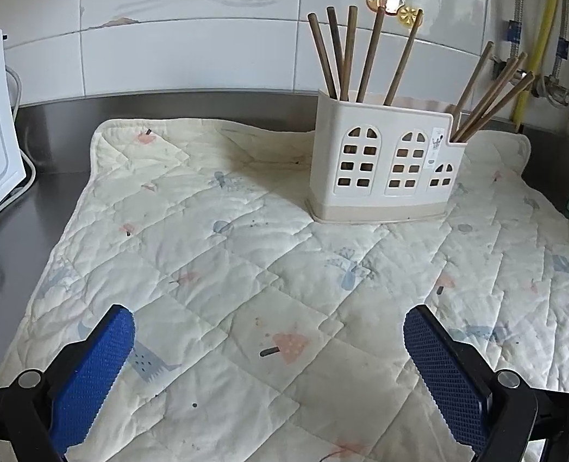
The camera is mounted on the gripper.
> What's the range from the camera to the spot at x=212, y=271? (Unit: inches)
11.9 inches.
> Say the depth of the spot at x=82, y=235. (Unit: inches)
12.7 inches.
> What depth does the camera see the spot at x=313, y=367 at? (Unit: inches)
9.0 inches.
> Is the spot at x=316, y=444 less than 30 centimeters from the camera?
Yes.
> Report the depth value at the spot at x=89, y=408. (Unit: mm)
70 millimeters.
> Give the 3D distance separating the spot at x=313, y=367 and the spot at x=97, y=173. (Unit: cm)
41.2 centimeters.
